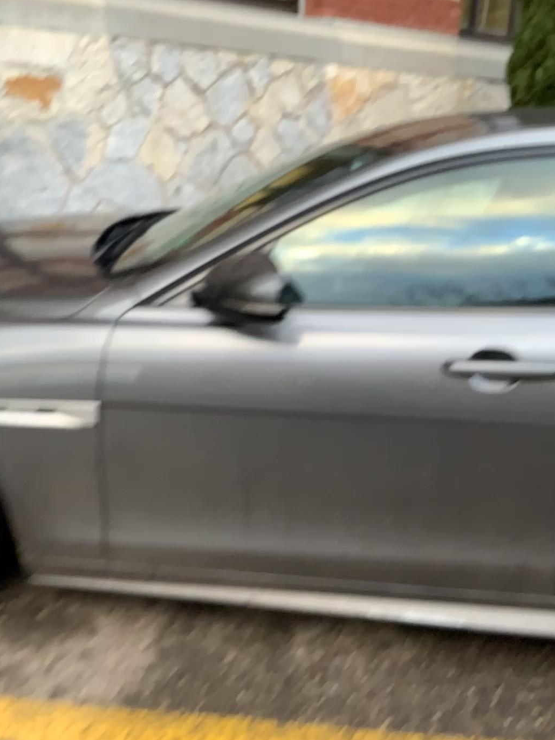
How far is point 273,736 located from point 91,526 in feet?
2.16

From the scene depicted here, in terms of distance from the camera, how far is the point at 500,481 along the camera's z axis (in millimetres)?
1998

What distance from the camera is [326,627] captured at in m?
2.42

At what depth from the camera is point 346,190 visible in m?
2.08

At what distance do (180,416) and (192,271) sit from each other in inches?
13.4

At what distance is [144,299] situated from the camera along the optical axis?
81.8 inches

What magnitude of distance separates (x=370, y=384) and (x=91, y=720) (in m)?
1.01

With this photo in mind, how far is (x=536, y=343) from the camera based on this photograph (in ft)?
6.40

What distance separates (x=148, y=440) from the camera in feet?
6.75

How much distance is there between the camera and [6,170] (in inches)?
191

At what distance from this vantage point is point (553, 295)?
1999 millimetres

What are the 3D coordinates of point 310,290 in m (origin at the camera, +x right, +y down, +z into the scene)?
(0.08, -0.18, 2.01)

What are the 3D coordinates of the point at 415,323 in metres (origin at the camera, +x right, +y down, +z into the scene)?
(0.32, -0.11, 1.98)

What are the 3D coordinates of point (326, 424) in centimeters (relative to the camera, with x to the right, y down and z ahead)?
(11, 13, 199)

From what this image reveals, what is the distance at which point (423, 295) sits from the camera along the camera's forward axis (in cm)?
200

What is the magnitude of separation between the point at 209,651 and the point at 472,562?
728 millimetres

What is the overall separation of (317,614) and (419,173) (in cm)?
120

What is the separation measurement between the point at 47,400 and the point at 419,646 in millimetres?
1181
